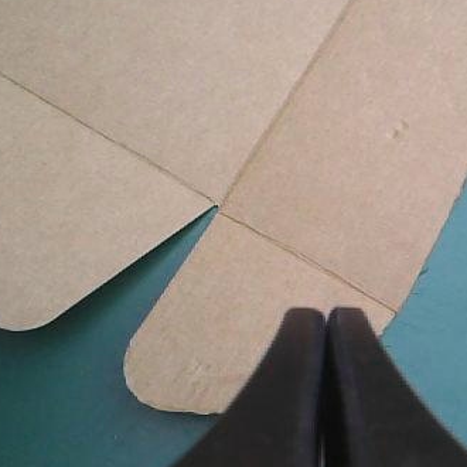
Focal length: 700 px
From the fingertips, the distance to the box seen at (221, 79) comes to 24 cm.
